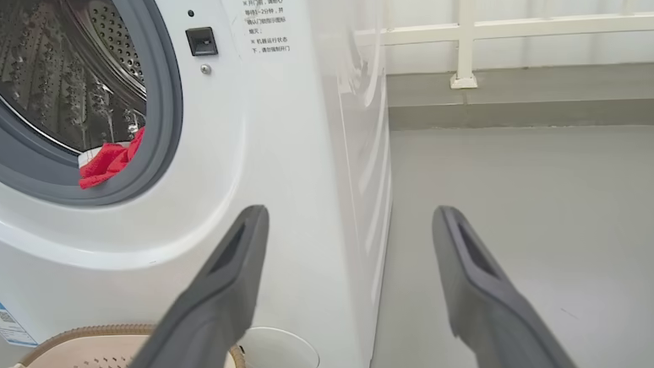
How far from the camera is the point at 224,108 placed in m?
0.33

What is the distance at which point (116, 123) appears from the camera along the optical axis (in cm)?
66.1

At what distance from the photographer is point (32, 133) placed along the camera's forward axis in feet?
1.62

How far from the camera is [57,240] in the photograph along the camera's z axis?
473mm

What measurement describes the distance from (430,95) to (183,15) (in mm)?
860

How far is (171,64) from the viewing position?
1.066ft

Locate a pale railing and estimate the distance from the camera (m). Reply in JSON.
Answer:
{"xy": [556, 25], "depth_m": 0.981}

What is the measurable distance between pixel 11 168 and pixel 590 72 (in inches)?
48.14

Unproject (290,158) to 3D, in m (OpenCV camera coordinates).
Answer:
(-0.028, -0.020, 0.327)

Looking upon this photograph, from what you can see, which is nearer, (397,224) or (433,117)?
(397,224)

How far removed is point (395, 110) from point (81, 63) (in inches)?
26.45

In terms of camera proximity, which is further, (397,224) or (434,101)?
(434,101)

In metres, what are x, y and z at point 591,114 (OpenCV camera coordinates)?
(0.615, -0.162, 0.943)

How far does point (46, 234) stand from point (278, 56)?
0.37 metres

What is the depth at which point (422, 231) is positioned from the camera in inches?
28.74

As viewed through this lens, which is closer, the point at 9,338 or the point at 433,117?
the point at 9,338

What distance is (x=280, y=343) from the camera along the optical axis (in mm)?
477

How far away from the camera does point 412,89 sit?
3.639 ft
